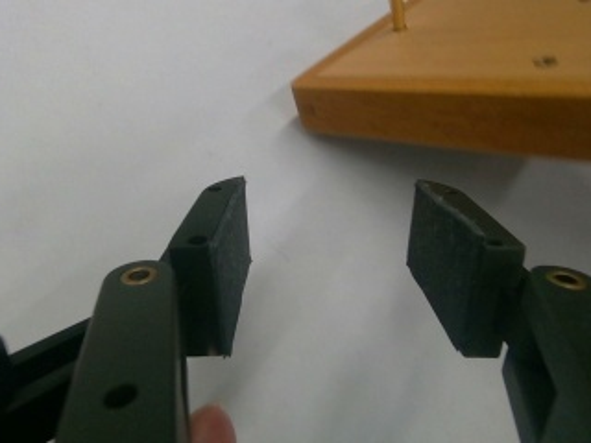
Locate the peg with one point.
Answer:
(398, 15)

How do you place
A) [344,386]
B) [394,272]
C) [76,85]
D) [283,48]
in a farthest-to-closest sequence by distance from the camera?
[283,48]
[76,85]
[394,272]
[344,386]

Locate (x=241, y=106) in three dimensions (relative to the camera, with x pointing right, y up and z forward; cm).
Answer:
(-2.4, 5.0, 17.5)

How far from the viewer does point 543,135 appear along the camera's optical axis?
10.8 cm

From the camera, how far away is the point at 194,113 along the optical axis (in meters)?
0.169

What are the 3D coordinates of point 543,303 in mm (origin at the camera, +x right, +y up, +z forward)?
(40, -13, 64)

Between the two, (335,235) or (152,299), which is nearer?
(152,299)

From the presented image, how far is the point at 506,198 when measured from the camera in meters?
0.171

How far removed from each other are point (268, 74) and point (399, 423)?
15.3 cm

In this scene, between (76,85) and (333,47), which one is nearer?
(76,85)

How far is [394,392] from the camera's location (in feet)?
0.407

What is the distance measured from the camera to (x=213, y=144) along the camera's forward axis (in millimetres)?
163

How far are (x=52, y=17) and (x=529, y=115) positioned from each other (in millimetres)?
201

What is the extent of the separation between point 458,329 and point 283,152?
0.351 feet

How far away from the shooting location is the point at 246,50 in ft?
0.634

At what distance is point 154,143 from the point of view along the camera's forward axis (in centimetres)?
15.9

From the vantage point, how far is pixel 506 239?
0.073m

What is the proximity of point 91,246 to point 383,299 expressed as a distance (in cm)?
10.0
